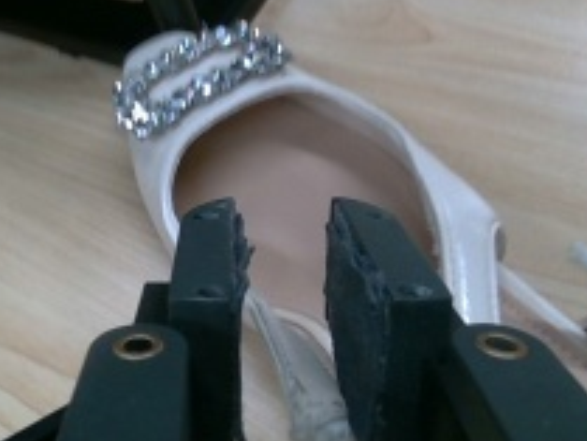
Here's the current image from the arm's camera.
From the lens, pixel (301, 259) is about 191 mm away.
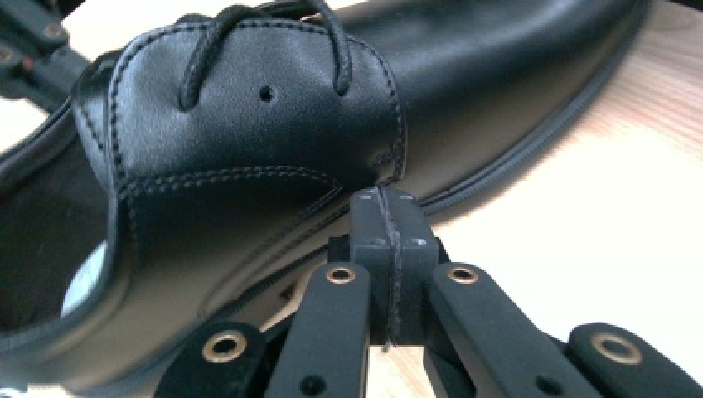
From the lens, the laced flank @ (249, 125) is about 101 mm away.
